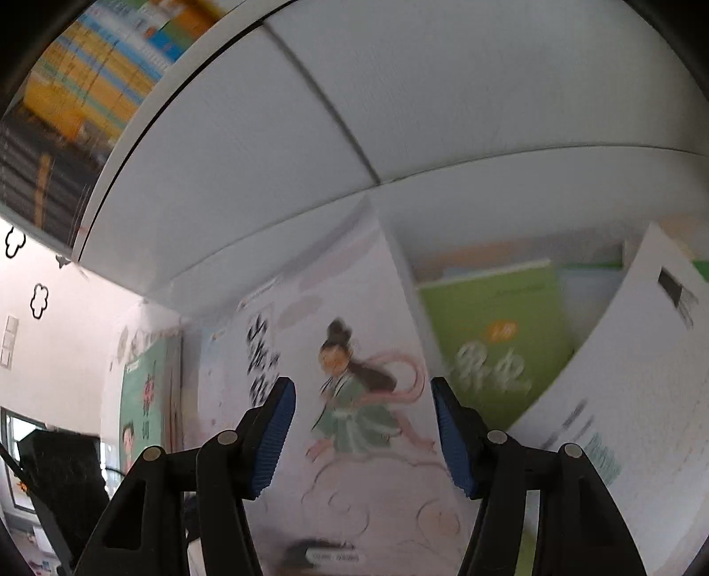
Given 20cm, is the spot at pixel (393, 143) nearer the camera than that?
Yes.
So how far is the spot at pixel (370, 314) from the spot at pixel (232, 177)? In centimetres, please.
12.7cm.
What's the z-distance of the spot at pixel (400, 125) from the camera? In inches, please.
4.7in.
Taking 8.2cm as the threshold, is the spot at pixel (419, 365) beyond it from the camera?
Yes.
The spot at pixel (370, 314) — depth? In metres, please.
0.162m.
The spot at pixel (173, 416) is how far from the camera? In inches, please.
9.0in.
